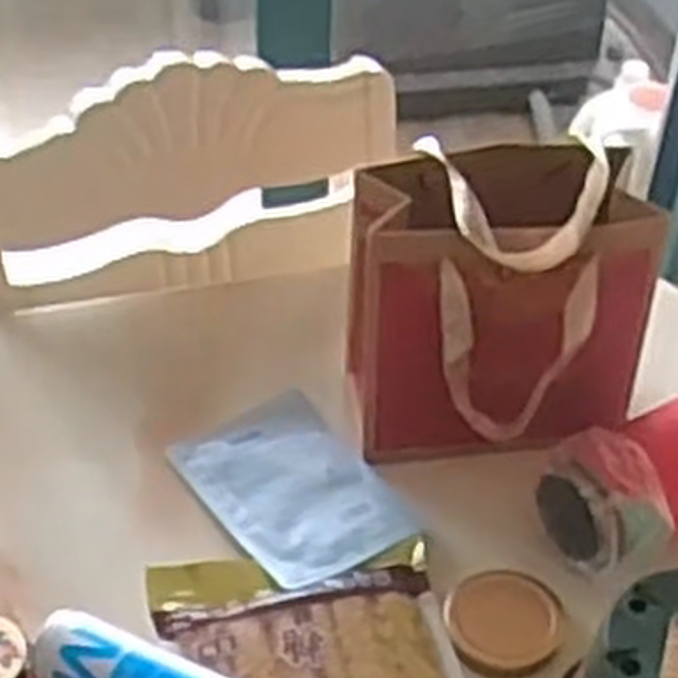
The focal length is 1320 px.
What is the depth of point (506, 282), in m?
0.849
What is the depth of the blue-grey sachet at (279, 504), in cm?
94.3
